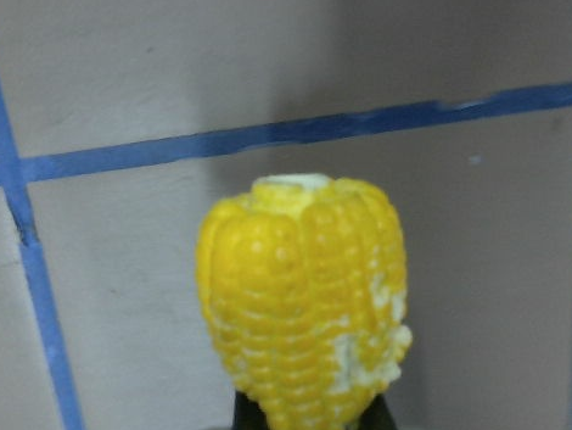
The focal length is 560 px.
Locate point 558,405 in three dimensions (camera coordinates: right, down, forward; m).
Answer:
(0.129, 0.090, 0.275)

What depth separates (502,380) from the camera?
0.270 m

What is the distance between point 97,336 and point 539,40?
0.222 m

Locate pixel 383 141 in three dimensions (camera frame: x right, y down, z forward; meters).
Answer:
(0.040, -0.030, 0.232)

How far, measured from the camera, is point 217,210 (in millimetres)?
145

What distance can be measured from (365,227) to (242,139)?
107 millimetres

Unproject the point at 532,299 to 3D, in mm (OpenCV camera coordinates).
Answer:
(109, 37, 257)

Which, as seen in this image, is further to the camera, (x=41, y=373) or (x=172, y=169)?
(x=41, y=373)

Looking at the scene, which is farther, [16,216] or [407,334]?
[16,216]

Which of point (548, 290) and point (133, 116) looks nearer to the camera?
point (133, 116)

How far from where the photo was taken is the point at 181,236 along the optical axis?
23.9 centimetres

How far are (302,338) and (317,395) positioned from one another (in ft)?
0.047

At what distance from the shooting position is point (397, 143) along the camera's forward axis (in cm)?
23.2

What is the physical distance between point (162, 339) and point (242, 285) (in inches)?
5.43

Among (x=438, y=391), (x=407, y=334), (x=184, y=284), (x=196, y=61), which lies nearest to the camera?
(x=407, y=334)

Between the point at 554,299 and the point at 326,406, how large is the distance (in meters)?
0.166

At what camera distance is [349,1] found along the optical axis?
21.4 cm

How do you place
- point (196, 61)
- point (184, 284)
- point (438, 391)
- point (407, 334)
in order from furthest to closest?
point (438, 391)
point (184, 284)
point (196, 61)
point (407, 334)

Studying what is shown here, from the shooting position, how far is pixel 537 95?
0.229 m

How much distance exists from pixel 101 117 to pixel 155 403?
135 millimetres

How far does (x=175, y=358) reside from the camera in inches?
10.11

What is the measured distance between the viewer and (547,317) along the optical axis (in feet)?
0.854

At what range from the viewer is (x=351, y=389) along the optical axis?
0.134m
